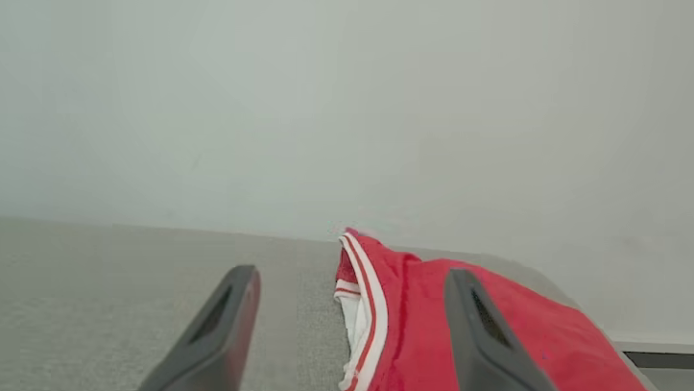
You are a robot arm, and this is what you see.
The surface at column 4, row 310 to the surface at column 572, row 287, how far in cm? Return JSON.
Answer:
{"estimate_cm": 80.6}
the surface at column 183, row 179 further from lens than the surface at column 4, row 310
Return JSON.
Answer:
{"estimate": true}
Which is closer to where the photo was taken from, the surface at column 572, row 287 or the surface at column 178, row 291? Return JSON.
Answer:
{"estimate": "surface at column 178, row 291"}
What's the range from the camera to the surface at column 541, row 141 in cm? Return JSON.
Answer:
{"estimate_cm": 69.9}
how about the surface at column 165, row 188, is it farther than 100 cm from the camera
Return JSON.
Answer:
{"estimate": false}
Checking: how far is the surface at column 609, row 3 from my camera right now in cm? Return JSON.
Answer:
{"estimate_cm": 63.1}
